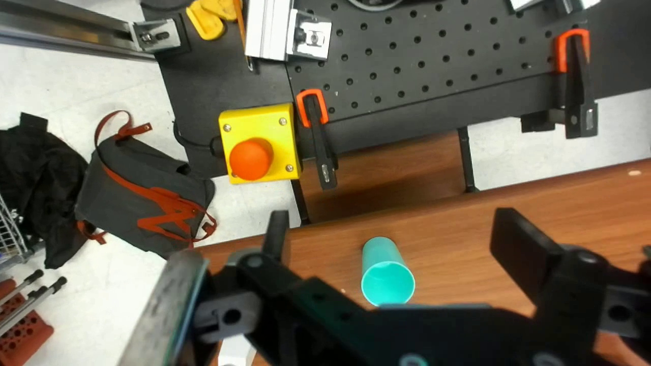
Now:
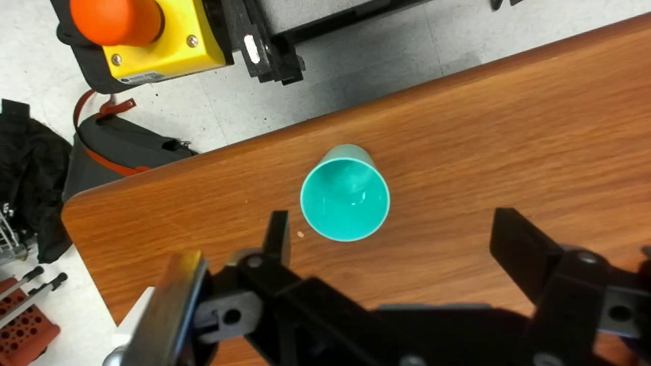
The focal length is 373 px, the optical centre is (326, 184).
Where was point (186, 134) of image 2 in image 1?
hidden
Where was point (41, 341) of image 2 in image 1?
[36, 341]
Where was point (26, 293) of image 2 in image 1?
[25, 295]
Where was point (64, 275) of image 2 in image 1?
[63, 279]
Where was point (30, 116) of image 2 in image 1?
[48, 130]
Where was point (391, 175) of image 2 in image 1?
[408, 257]
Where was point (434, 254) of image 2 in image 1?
hidden
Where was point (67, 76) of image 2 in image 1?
[89, 97]
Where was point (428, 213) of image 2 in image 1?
[430, 282]
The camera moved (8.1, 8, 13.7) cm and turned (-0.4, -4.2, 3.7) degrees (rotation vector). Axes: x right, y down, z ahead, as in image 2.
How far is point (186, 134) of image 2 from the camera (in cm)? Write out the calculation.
Same point in image 1: hidden, so can't triangulate
Depth ≈ 110.5 cm
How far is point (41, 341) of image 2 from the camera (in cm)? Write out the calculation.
Same point in image 1: (36, 341)
Lens distortion: small
Corrected for the turn = (36, 341) rotated by (0.4, 4.2, -3.7) degrees = (88, 347)
Shift in x = 88 - 41 = 47 px
Pixels from centre = 88 - 326 = -238 px
Depth = (focal length · move right - pixels from centre · move ahead) / shift = (373 · 8.1 - (-238) · 13.7) / 47 = (3021.3 - (-3260.6)) / 47 = 6281.9 / 47 = 133.7 cm
